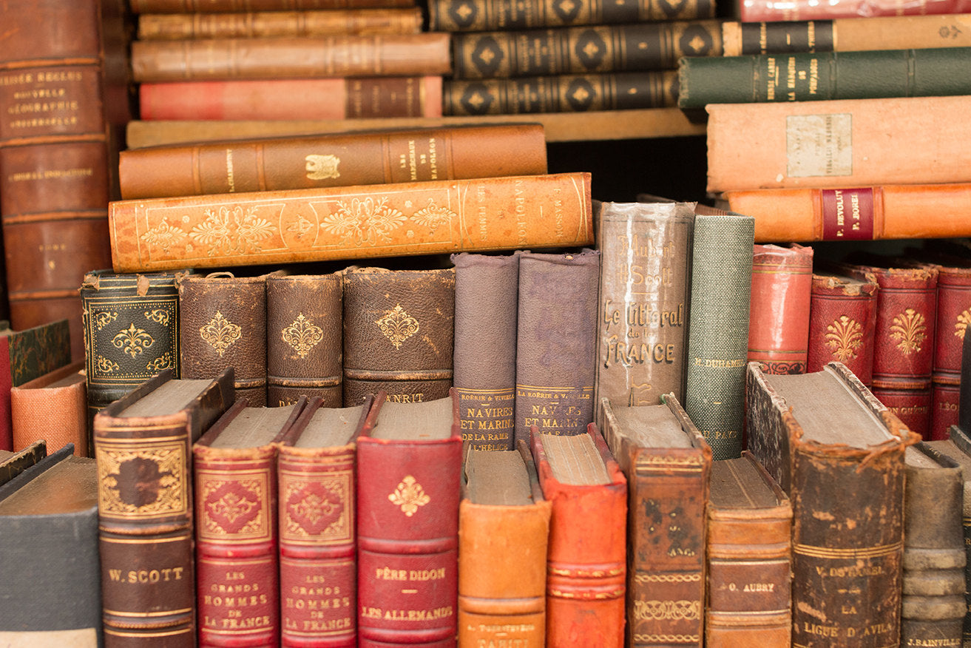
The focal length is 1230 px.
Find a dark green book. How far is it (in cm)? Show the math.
Pixel: (719, 328)
Edges: (716, 458), (722, 211)
Size in pixels = sqrt((722 - 716)^2 + (458 - 211)^2) = 247 px
Physical size ≈ 12.7 cm
Distance = focal length * physical size / size in pixels = 1230 * 12.7 / 247 = 63.2 cm
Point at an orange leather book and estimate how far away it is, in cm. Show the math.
Pixel: (353, 223)
Edges: (112, 238), (589, 207)
Size in pixels = sqrt((589 - 112)^2 + (238 - 207)^2) = 478 px
Physical size ≈ 26.0 cm
Distance = focal length * physical size / size in pixels = 1230 * 26.0 / 478 = 66.9 cm
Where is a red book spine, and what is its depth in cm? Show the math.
Pixel: (781, 307)
Edges: (779, 373), (782, 247)
Size in pixels = sqrt((782 - 779)^2 + (373 - 247)^2) = 126 px
Physical size ≈ 6.7 cm
Distance = focal length * physical size / size in pixels = 1230 * 6.7 / 126 = 65.4 cm
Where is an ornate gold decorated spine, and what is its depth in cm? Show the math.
Pixel: (304, 338)
Edges: (303, 396), (305, 275)
Size in pixels = sqrt((305 - 303)^2 + (396 - 275)^2) = 121 px
Physical size ≈ 6.3 cm
Distance = focal length * physical size / size in pixels = 1230 * 6.3 / 121 = 64.0 cm
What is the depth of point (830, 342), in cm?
65.5
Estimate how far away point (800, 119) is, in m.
0.689
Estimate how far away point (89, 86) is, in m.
0.713
